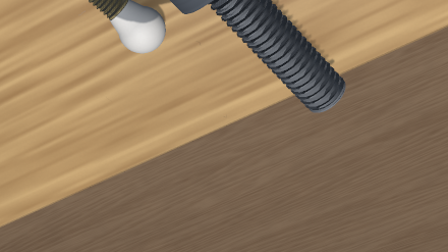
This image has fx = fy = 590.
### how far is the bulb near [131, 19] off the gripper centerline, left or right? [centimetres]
2.9 cm left.

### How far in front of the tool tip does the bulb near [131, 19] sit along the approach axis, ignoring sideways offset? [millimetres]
143 mm.

